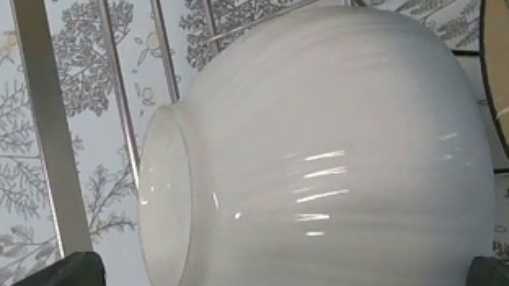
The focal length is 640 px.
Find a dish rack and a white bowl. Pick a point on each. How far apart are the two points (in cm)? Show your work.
Dish rack: at (25, 8), depth ≈ 20.2 cm
White bowl: at (318, 203), depth ≈ 14.7 cm
Gap in the image plane ≈ 10.9 cm
Depth gap = 20.2 - 14.7 = 5.5 cm
Total distance = √(gap in the image plane² + depth gap²) = √(10.9² + 5.5²) = 12.2 cm
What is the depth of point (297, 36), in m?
0.166
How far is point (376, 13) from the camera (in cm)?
17.4
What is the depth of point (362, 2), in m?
0.268
